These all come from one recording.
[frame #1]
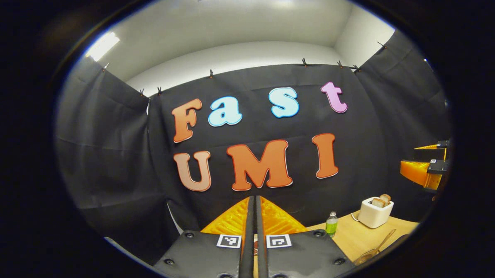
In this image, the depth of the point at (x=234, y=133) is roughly 80.5 cm.
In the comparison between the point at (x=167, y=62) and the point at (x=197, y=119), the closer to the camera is the point at (x=197, y=119).
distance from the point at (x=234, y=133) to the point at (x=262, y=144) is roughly 18.5 cm
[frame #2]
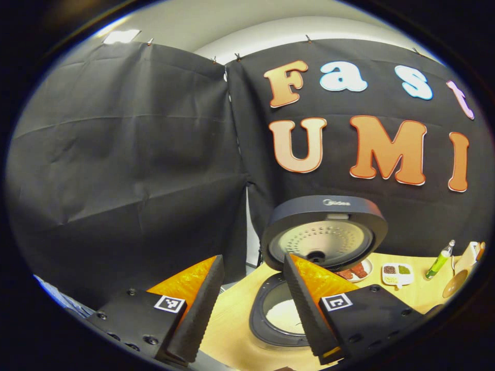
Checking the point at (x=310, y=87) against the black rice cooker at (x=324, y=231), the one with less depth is the black rice cooker at (x=324, y=231).
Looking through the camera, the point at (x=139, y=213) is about 54.0 cm away.
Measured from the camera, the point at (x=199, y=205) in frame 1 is 78.4 cm away.
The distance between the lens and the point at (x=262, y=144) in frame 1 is 74.8 cm.
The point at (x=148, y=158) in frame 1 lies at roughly 87.0 cm from the camera.
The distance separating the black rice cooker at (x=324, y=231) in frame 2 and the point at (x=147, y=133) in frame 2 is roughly 71.9 cm.
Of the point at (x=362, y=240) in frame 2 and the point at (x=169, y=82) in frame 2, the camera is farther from the point at (x=169, y=82) in frame 2.
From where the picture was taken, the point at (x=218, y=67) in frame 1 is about 123.9 cm away.
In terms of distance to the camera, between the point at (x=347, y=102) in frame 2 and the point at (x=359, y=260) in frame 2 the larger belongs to the point at (x=347, y=102) in frame 2.
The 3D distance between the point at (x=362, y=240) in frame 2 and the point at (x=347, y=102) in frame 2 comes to 66.8 cm.
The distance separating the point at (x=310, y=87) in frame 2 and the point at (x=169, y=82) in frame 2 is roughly 72.7 cm.
